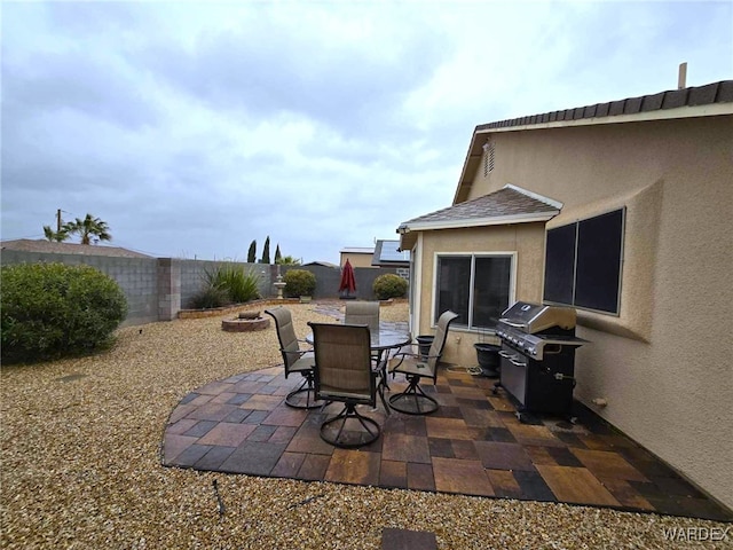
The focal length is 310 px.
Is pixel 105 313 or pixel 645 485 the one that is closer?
pixel 645 485

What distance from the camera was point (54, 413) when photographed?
380 cm

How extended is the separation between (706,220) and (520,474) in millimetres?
2768

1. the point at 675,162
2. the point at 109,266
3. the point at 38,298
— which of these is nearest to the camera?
the point at 675,162

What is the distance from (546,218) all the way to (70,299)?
8613 mm

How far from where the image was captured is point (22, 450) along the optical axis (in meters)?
3.01

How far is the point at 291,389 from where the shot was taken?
476 centimetres

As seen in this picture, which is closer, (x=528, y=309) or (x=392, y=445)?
(x=392, y=445)

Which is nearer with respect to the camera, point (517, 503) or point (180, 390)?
point (517, 503)

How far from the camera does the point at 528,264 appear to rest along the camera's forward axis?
213 inches

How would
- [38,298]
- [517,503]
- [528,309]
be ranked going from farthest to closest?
[38,298]
[528,309]
[517,503]

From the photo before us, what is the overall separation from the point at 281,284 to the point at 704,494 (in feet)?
47.1

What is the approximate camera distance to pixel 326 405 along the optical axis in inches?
159

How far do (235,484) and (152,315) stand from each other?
29.1 feet

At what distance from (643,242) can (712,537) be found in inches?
99.1

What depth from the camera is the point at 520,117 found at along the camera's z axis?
6090mm

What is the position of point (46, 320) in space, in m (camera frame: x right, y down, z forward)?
(-5.71, 0.81, 5.48)

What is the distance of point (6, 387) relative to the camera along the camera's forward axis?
4500 millimetres

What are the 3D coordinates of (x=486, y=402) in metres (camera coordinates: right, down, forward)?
(1.70, 1.82, 4.38)

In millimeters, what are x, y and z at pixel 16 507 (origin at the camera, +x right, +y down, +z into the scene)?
(-2620, 1737, 2303)

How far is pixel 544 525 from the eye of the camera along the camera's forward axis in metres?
2.21

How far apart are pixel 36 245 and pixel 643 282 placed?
21.3 meters

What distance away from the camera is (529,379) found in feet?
12.5
